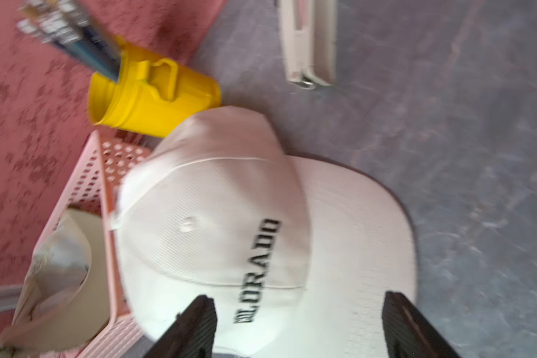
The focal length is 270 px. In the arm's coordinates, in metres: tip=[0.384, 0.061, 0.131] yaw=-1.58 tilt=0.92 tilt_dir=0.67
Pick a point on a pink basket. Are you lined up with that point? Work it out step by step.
Pink basket: pixel (109, 156)
Spot straight below the gripper: (400, 267)
Gap right in the picture ≈ -0.368 m
Gap up in the picture ≈ 0.105 m
Picture right, in the arm's axes = (cos(yaw), sin(yaw)) = (cos(-1.58), sin(-1.58)) = (-0.009, -1.000)
Picture up, in the arm's axes = (-sin(yaw), cos(yaw)) = (1.000, -0.009)
Move = gap right × picture right + gap up × picture up = -0.368 × (-0.009, -1.000) + 0.105 × (1.000, -0.009) = (0.108, 0.367) m
Goal = tip + move = (0.384, 0.061) + (0.108, 0.367) = (0.492, 0.428) m
Distance to move = √(0.108² + 0.367²) = 0.383 m
Lined up (within 0.02 m)? 0.383 ≥ 0.02, so no
